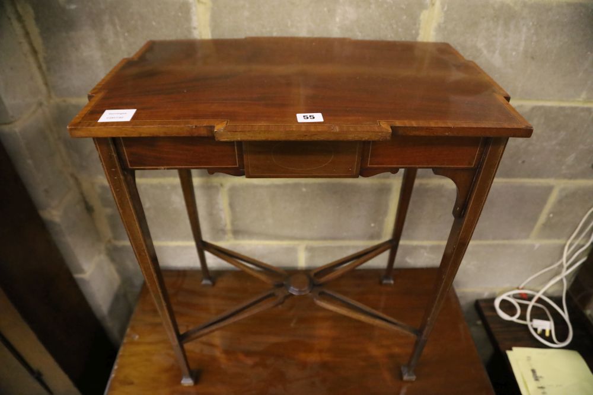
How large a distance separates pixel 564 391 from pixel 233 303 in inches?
39.9

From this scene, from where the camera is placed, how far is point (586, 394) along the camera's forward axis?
44.2 inches

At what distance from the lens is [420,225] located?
4.08 feet

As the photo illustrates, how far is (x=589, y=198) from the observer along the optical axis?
1185 mm

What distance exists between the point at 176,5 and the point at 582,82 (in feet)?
3.38

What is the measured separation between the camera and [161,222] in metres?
1.22

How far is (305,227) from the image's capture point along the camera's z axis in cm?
124

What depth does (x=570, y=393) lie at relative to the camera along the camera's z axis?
1.12 m

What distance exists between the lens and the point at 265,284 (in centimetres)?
129

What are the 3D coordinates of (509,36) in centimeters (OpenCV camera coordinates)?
(52, -39, 93)

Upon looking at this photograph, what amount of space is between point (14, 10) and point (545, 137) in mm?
1371

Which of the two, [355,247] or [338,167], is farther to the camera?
[355,247]

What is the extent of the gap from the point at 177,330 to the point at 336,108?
0.64m

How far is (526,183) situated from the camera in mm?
1147

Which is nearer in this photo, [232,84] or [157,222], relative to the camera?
[232,84]

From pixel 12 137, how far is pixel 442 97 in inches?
36.8

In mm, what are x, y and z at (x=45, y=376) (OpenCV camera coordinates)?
(-702, 502, 1077)

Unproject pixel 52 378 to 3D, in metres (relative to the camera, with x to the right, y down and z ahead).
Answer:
(-0.69, 0.51, 1.09)

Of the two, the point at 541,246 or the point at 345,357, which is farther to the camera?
the point at 541,246

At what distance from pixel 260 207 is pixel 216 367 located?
466 millimetres

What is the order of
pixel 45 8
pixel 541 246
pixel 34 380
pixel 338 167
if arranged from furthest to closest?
1. pixel 541 246
2. pixel 34 380
3. pixel 45 8
4. pixel 338 167

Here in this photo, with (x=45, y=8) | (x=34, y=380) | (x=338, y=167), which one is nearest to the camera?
(x=338, y=167)

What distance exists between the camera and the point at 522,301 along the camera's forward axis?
1.36 m
